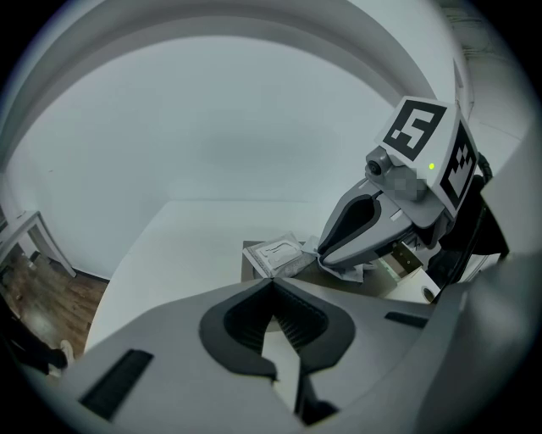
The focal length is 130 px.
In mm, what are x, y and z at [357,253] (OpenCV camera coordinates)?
(83, 36, 107)

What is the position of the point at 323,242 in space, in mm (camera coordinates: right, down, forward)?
(66, 32, 152)

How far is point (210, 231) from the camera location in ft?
0.991

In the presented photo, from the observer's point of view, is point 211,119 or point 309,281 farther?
point 211,119

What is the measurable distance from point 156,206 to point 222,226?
0.338 m

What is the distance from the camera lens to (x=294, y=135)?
1.266 ft

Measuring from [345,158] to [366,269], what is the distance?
46.7cm

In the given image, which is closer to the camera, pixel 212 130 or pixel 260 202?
pixel 212 130

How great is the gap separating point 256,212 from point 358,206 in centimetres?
31.2

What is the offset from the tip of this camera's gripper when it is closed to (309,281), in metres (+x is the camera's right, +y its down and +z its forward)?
(0.040, 0.029, 0.038)

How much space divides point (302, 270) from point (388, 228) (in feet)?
0.373

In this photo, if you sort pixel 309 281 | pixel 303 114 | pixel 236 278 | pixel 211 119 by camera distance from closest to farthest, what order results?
pixel 309 281 → pixel 236 278 → pixel 211 119 → pixel 303 114

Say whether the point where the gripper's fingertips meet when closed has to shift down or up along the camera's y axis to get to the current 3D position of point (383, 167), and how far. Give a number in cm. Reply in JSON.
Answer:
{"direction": "up", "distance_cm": 10.2}

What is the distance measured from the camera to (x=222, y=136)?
344mm

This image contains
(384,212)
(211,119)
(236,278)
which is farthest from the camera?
(211,119)

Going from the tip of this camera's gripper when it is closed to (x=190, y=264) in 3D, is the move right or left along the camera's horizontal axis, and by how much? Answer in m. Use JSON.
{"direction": "left", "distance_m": 0.164}

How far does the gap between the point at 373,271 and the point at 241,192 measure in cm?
43.8

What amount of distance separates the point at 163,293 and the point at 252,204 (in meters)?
0.363

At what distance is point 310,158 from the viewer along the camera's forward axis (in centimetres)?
43.9

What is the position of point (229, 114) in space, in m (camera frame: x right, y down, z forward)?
(-0.127, -0.305, 0.313)

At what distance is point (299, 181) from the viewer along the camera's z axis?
480 millimetres

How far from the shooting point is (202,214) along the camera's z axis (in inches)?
14.27

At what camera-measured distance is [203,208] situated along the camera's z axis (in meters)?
0.387

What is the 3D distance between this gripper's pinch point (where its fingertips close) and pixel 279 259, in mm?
42

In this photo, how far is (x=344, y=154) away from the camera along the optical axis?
45.5cm

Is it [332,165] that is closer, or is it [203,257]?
[203,257]

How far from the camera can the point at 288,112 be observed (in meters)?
0.342
